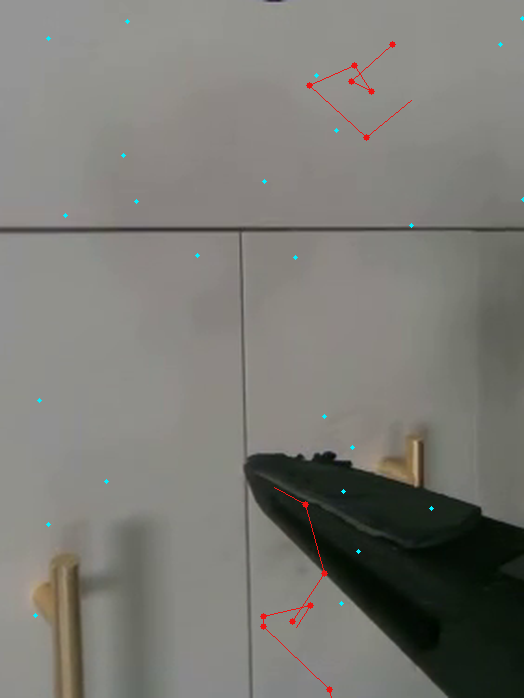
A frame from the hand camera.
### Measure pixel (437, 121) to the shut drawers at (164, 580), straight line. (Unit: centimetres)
Approx. 38.4 cm.

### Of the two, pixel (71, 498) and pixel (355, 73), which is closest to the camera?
Pixel (71, 498).

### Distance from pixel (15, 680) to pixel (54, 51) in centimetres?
Approx. 28.1 cm.

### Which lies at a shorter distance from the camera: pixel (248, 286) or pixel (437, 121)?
Pixel (248, 286).

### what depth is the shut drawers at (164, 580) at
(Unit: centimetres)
Approx. 33.0 cm.

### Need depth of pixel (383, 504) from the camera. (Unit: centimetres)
Approx. 9.8 cm.

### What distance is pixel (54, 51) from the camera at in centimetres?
Approx. 27.2 cm.

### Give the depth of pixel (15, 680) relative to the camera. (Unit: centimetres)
Approx. 28.2 cm.

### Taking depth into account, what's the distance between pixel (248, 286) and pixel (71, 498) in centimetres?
Approx. 14.4 cm.

